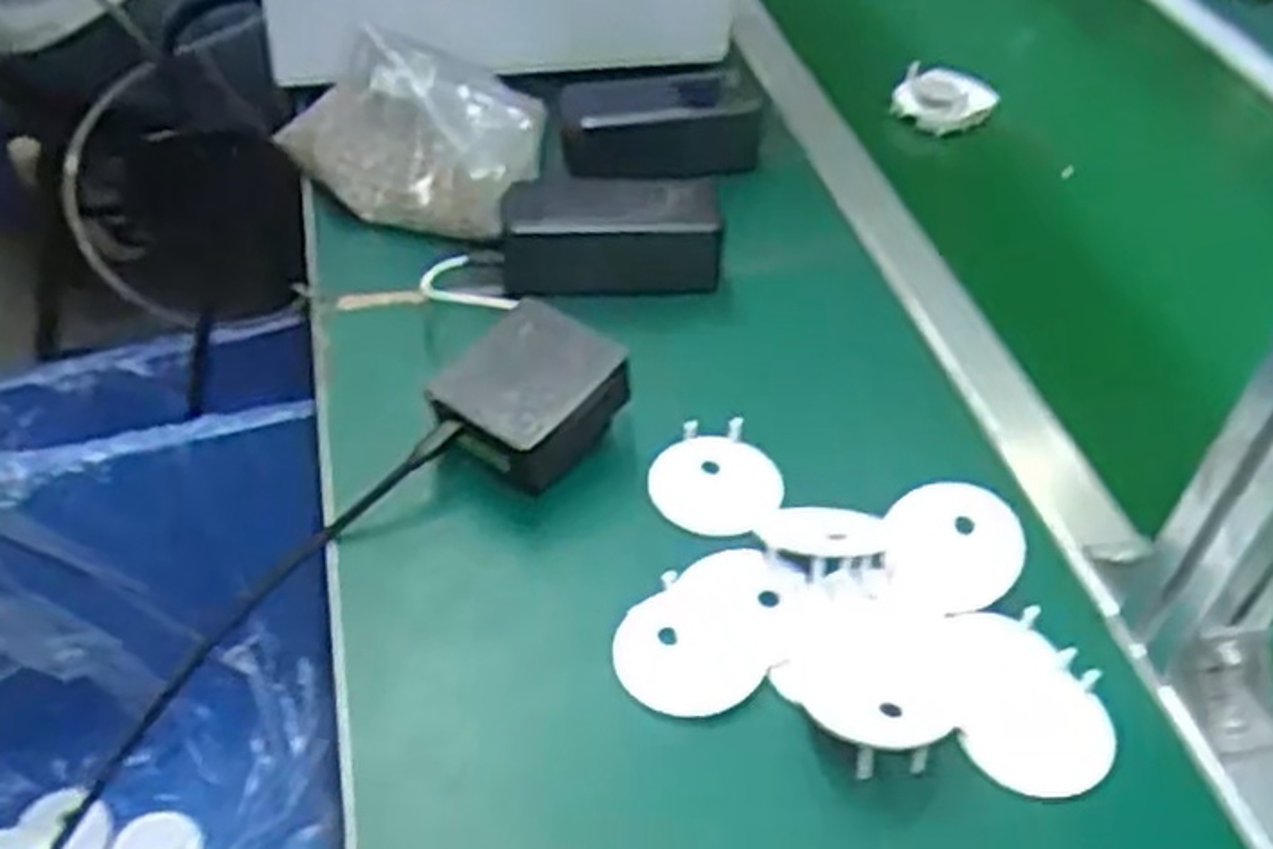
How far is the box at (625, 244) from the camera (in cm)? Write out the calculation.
Opposite edges: (501, 238), (724, 234)
True size: about 13.0 cm
Size in the image = sqrt((724 - 501)^2 + (238 - 234)^2) = 223 px
Focal length: about 1210 px
Distance = focal length * true size / size in the image = 1210 * 13.0 / 223 = 70.5 cm
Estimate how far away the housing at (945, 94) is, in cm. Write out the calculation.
Opposite edges: (897, 84), (988, 118)
True size: about 7.1 cm
Size in the image = sqrt((988 - 897)^2 + (118 - 84)^2) = 97 px
Distance = focal length * true size / size in the image = 1210 * 7.1 / 97 = 88.6 cm
